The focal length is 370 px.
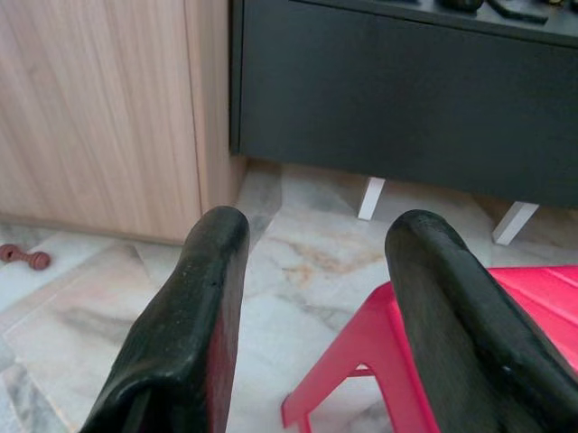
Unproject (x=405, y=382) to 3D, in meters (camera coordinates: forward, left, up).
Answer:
(0.277, -0.085, -0.127)

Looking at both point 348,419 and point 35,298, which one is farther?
point 35,298

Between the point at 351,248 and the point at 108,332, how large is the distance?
59.2 centimetres

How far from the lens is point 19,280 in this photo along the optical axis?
767 mm

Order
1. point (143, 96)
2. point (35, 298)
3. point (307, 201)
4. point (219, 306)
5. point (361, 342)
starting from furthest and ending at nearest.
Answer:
1. point (307, 201)
2. point (35, 298)
3. point (143, 96)
4. point (361, 342)
5. point (219, 306)

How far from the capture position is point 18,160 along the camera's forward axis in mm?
670

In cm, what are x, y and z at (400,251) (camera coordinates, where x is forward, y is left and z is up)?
(9.6, -2.8, -0.9)

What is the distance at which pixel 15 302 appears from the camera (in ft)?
2.398

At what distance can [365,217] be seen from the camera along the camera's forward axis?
3.412ft

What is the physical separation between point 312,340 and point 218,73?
1.799 ft

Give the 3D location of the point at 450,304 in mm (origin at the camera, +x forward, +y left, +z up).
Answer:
(68, -29, -16)

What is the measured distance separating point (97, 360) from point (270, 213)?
53.5cm

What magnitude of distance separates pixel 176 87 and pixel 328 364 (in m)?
0.445

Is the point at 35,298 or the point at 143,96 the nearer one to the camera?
the point at 143,96

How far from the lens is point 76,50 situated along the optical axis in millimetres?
515

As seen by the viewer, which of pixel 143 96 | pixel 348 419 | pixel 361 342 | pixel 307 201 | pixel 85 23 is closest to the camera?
pixel 361 342

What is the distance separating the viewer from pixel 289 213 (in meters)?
1.025

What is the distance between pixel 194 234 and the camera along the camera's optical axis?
0.089 metres

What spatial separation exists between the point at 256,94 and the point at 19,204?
21.65 inches

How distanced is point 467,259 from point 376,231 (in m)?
0.962

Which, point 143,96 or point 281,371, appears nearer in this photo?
point 143,96

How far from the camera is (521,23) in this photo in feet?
2.027

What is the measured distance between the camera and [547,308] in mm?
337
